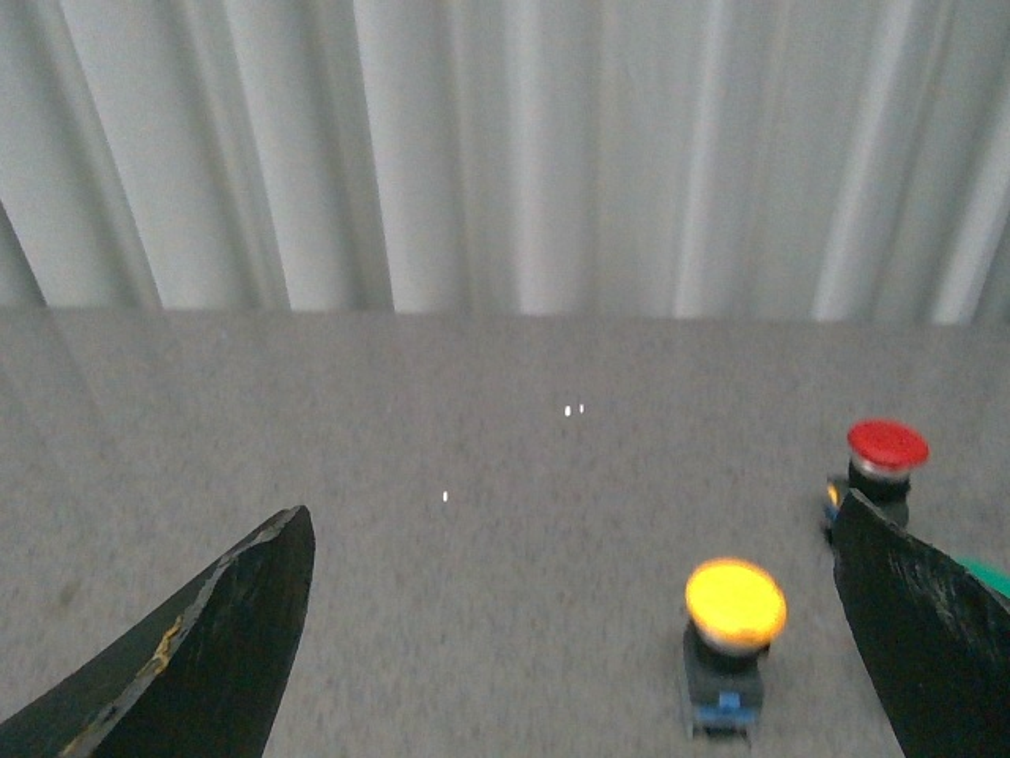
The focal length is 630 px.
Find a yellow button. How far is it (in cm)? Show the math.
Pixel: (733, 634)
Endpoints: (685, 606), (786, 606)
Size in the image = 786 - 685 = 101 px
Actual size: about 3.9 cm
Depth = focal length * actual size / size in the image = 630 * 3.9 / 101 = 24.3 cm
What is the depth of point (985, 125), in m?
0.540
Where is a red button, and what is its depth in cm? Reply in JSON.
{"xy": [886, 460], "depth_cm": 31.8}
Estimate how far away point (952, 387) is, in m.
0.509
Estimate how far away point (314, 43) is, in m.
0.590
